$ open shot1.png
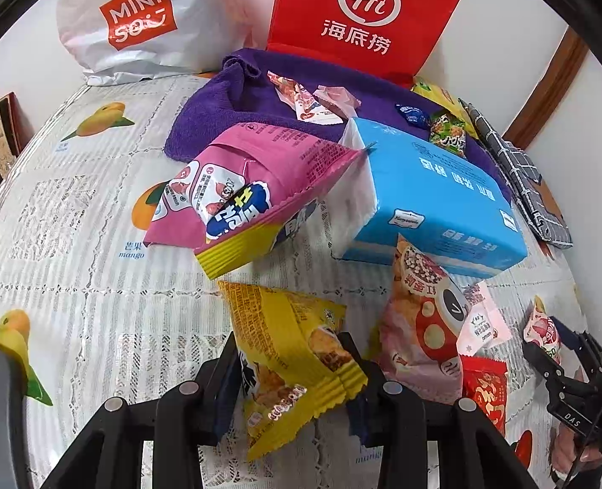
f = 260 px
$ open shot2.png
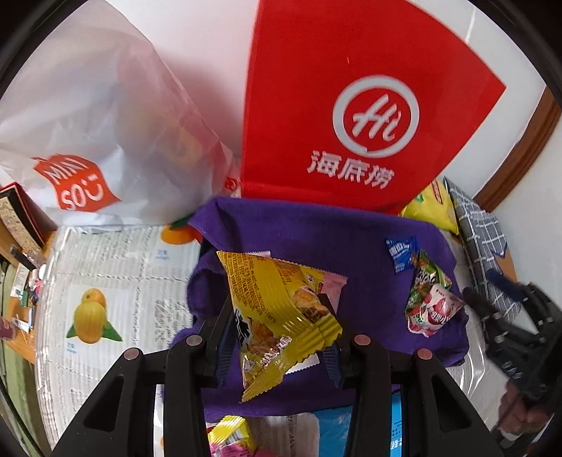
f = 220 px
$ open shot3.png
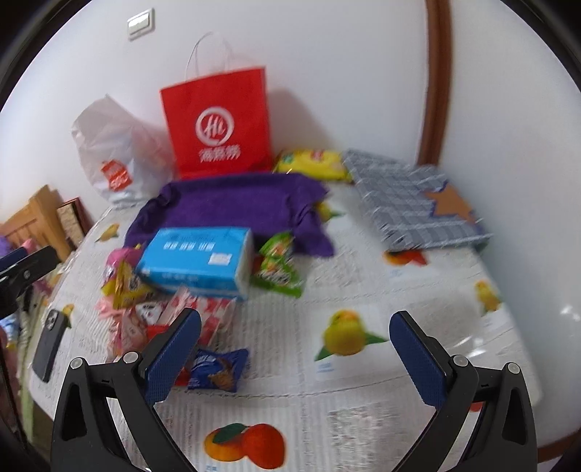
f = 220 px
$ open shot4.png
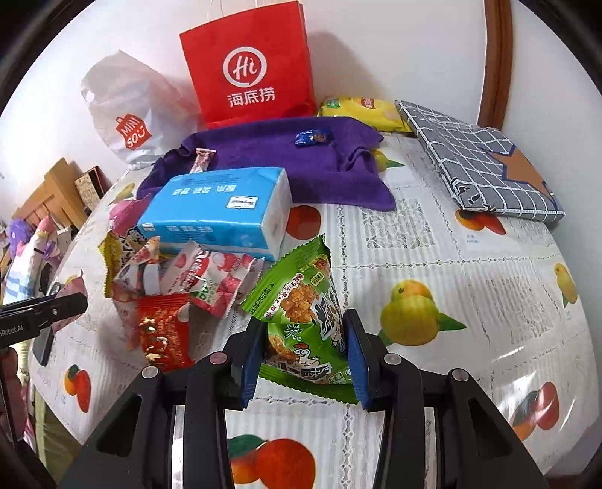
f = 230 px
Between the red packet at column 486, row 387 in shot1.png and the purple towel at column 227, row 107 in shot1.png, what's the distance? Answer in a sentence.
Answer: The red packet at column 486, row 387 in shot1.png and the purple towel at column 227, row 107 in shot1.png are 25.4 cm apart.
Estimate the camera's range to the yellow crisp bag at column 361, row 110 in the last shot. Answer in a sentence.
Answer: In camera coordinates, the yellow crisp bag at column 361, row 110 in the last shot has a depth of 37.2 cm.
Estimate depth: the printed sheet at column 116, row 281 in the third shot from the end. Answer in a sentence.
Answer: The printed sheet at column 116, row 281 in the third shot from the end is at a depth of 18.9 cm.
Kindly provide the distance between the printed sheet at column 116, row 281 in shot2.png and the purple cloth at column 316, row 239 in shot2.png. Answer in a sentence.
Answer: The segment joining the printed sheet at column 116, row 281 in shot2.png and the purple cloth at column 316, row 239 in shot2.png has a length of 23.9 cm.
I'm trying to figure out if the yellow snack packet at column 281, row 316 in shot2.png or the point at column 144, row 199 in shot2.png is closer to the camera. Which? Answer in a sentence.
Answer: From the camera's viewpoint, the closer of the yellow snack packet at column 281, row 316 in shot2.png and the point at column 144, row 199 in shot2.png is the yellow snack packet at column 281, row 316 in shot2.png.
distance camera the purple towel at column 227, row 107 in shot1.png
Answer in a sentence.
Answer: The purple towel at column 227, row 107 in shot1.png sits 16.8 cm from the camera.
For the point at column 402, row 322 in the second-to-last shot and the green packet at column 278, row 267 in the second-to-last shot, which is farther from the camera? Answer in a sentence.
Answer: Between the point at column 402, row 322 in the second-to-last shot and the green packet at column 278, row 267 in the second-to-last shot, the greater distance from the camera belongs to the green packet at column 278, row 267 in the second-to-last shot.
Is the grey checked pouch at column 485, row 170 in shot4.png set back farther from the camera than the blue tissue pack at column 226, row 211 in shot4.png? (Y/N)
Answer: Y
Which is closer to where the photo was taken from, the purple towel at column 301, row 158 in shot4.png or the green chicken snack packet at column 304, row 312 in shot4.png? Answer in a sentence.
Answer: Between the green chicken snack packet at column 304, row 312 in shot4.png and the purple towel at column 301, row 158 in shot4.png, the nearer to the camera turns out to be the green chicken snack packet.
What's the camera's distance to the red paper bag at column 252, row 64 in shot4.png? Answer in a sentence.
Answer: The image puts the red paper bag at column 252, row 64 in shot4.png at a depth of 29.3 cm.
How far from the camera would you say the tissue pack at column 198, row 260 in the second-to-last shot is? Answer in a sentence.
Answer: Looking through the camera, the tissue pack at column 198, row 260 in the second-to-last shot is about 25.5 cm away.
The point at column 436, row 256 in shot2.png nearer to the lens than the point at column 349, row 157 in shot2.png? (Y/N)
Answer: N
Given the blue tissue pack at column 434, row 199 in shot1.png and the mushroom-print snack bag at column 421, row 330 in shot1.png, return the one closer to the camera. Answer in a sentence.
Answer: Checking the blue tissue pack at column 434, row 199 in shot1.png against the mushroom-print snack bag at column 421, row 330 in shot1.png, the one with less depth is the mushroom-print snack bag.
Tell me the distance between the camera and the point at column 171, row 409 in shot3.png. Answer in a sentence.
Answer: The point at column 171, row 409 in shot3.png sits 16.7 cm from the camera.
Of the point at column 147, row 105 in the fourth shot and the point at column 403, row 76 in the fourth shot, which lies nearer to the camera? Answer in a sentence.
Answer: Between the point at column 147, row 105 in the fourth shot and the point at column 403, row 76 in the fourth shot, the lens is nearest to the point at column 147, row 105 in the fourth shot.
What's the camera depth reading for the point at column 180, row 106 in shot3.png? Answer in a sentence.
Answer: The depth of the point at column 180, row 106 in shot3.png is 35.4 cm.
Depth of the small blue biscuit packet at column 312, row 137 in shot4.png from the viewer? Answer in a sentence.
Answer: The camera sees the small blue biscuit packet at column 312, row 137 in shot4.png at a depth of 34.7 cm.
